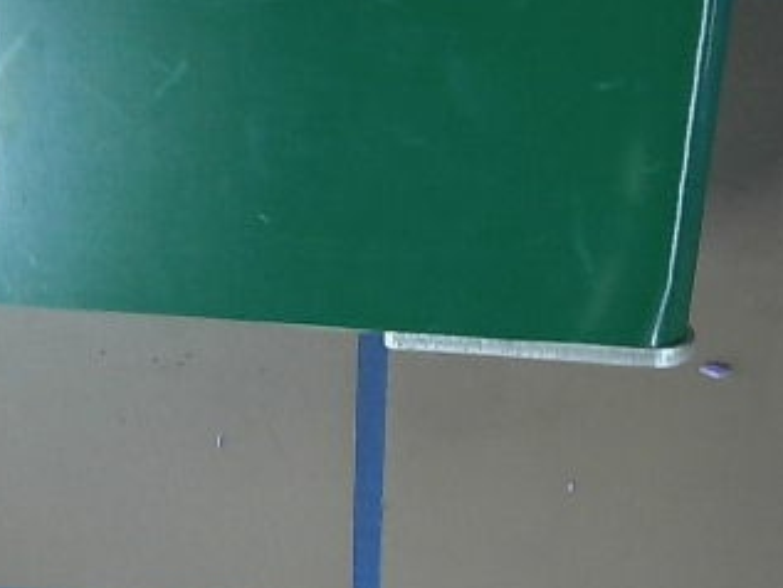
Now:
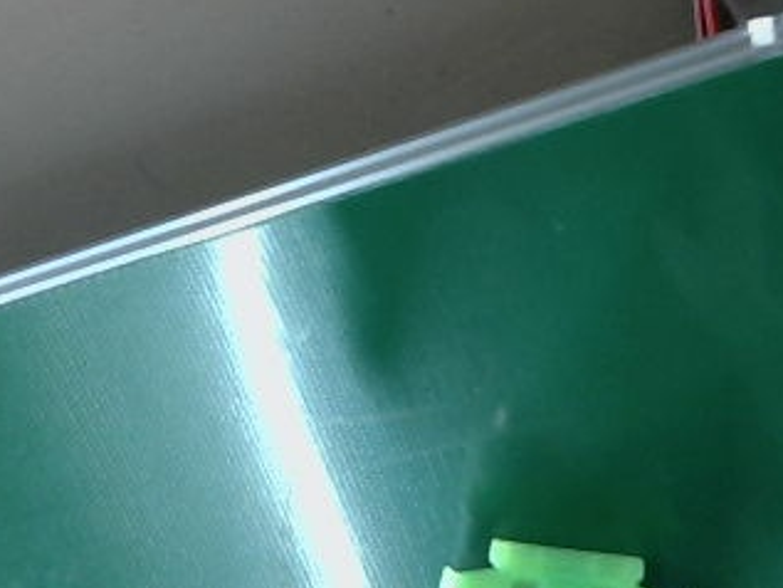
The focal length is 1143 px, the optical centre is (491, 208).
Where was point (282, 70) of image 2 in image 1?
out of view
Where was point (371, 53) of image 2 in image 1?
out of view
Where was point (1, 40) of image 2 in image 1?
out of view
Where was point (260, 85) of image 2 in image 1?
out of view
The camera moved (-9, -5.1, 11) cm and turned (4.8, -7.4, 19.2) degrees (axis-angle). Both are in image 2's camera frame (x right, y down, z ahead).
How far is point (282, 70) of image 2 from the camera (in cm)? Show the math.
In image 1: out of view, so can't triangulate
Estimated depth ≈ 22.4 cm
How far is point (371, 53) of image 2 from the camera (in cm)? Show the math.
In image 1: out of view, so can't triangulate
Estimated depth ≈ 22.2 cm
